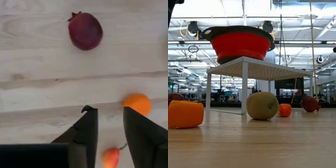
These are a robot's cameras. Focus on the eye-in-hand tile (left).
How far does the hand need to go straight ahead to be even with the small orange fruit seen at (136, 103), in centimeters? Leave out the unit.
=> 11
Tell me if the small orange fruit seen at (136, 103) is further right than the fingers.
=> Yes
